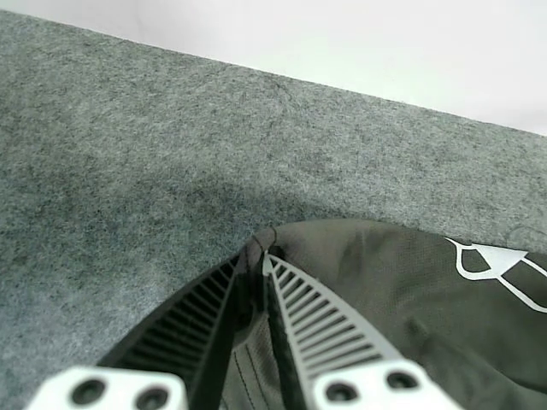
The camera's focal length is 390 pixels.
**Question:** Which sits closer to the camera, the spot at (19, 374) or the spot at (248, 181), in this frame?
(A) the spot at (19, 374) (B) the spot at (248, 181)
**Answer:** (A)

**Question:** Find out if the spot at (271, 209) is farther than 30 centimeters from the camera
(A) Yes (B) No
**Answer:** (B)

**Question:** Checking: how far is the spot at (19, 374) from the spot at (273, 26)?
(A) 21 centimeters (B) 15 centimeters
**Answer:** (A)

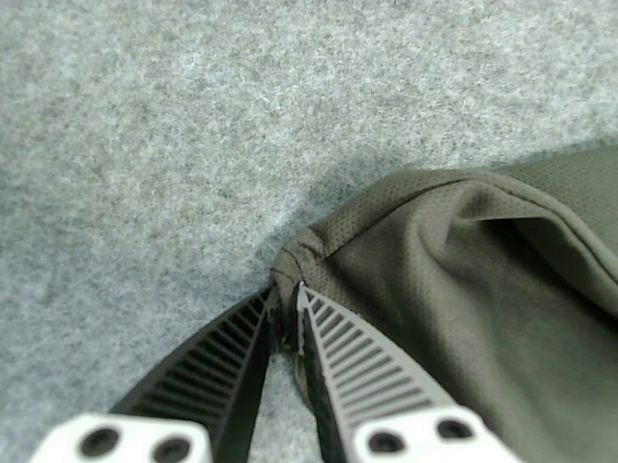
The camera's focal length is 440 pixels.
**Question:** Which sits closer to the camera, the spot at (319, 296) or the spot at (526, 149), in this frame?
(A) the spot at (526, 149) (B) the spot at (319, 296)
**Answer:** (B)

**Question:** Find out if the spot at (434, 250) is farther than 20 centimeters from the camera
(A) Yes (B) No
**Answer:** (B)

**Question:** Checking: how far is the spot at (159, 414) from the spot at (526, 149)?
(A) 8 centimeters (B) 16 centimeters
**Answer:** (B)

